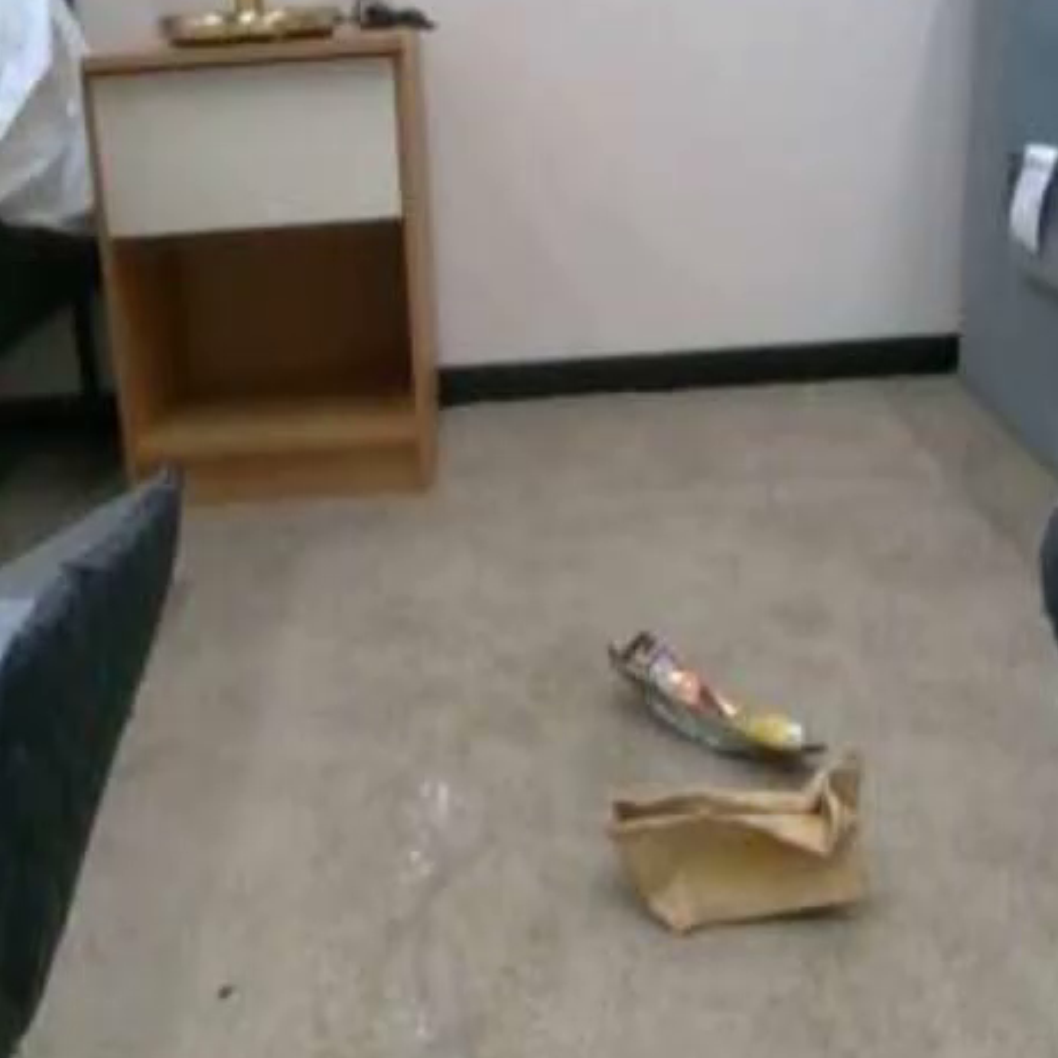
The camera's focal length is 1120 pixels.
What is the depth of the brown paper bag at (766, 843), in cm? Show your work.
Real size ≈ 15.9 cm
Endpoints: (627, 868), (853, 829)
Size in pixels = √((853 - 627)² + (868 - 829)²) = 229 px
Depth = focal length · real size / size in pixels = 1120 · 15.9 / 229 = 77.8 cm
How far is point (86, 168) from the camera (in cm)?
136.7
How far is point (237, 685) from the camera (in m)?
1.101
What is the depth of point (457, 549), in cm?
134.6
